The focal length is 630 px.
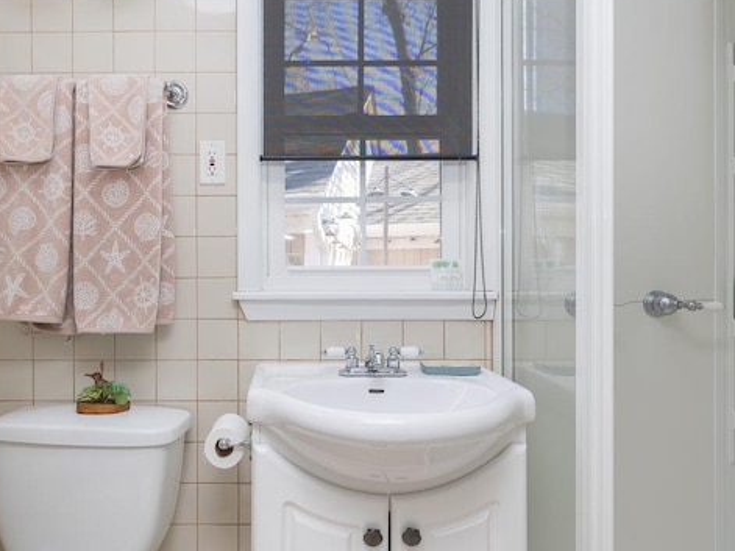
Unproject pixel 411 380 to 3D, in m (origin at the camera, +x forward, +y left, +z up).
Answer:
(1.53, -0.10, -0.25)

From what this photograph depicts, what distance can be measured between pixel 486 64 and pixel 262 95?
23.7 inches

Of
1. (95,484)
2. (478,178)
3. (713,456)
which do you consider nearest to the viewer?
(713,456)

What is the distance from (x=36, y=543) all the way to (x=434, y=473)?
3.16 ft

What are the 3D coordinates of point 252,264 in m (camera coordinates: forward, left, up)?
(1.69, 0.31, 0.03)

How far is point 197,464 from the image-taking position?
1.70 metres

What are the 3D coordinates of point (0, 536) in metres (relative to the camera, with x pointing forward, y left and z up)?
(1.47, 0.88, -0.62)

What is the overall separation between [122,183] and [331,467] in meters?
0.88

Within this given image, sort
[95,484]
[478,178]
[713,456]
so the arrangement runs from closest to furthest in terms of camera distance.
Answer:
[713,456] → [95,484] → [478,178]

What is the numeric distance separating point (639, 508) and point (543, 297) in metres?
0.46

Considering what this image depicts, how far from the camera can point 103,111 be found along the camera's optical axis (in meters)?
1.53

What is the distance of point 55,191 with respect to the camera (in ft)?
5.04

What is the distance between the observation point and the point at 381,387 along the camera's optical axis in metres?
1.52

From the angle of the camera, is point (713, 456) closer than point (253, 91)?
Yes

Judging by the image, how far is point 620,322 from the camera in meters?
1.22

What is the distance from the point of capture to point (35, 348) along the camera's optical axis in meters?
1.68

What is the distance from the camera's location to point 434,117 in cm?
169

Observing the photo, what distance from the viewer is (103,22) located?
5.49 ft

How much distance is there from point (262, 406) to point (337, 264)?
626 millimetres

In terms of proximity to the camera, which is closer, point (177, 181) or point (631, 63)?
point (631, 63)

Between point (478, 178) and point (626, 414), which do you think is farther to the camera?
point (478, 178)

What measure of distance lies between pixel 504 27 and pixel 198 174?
90 cm

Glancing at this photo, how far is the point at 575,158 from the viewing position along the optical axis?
1263 mm
